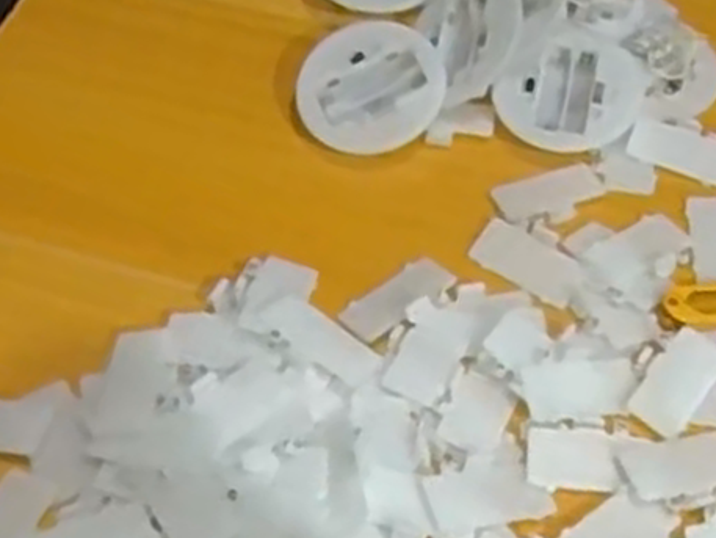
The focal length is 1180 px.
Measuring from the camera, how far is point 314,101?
53.5 centimetres

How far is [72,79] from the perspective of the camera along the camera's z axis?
1.814 ft

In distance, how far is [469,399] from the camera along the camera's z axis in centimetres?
45.8

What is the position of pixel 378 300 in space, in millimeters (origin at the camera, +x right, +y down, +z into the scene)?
(8, 13, 485)

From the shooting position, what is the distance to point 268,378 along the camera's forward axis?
1.497 feet

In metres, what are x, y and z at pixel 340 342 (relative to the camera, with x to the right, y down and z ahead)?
(-0.007, 0.029, 0.465)

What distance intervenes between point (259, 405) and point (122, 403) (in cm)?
5.1

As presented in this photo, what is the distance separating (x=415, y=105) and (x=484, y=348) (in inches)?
4.95

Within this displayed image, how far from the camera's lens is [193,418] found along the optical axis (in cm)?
44.4

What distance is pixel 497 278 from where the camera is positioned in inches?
19.53

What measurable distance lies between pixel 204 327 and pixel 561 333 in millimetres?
144

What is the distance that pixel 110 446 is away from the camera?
441mm

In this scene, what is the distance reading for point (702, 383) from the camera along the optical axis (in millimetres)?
463

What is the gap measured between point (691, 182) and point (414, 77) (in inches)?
5.28

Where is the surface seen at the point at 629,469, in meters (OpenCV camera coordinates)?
(0.101, 0.075, 0.440)

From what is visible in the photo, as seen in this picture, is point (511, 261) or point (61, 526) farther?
point (511, 261)

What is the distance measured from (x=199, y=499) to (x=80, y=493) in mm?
46

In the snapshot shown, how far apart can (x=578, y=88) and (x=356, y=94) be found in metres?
0.104

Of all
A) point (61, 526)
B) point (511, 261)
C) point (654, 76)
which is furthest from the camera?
point (654, 76)

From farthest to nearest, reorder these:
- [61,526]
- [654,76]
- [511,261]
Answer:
1. [654,76]
2. [511,261]
3. [61,526]

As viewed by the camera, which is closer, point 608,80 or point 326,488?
point 326,488

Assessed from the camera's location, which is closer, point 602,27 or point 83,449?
point 83,449

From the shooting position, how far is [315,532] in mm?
414
